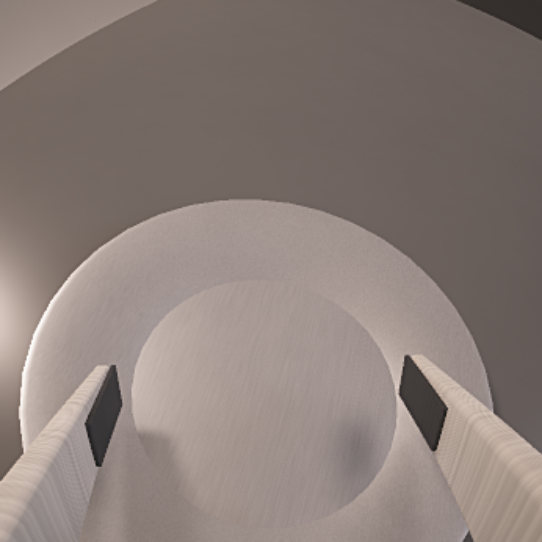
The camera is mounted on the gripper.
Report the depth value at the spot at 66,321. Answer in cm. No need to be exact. 16 centimetres
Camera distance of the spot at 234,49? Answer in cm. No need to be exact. 38 centimetres
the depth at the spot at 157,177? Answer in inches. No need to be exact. 10 inches
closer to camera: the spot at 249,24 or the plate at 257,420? the plate at 257,420
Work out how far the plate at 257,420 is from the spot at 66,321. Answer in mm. 86 millimetres
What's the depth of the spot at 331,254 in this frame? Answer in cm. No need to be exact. 21 centimetres
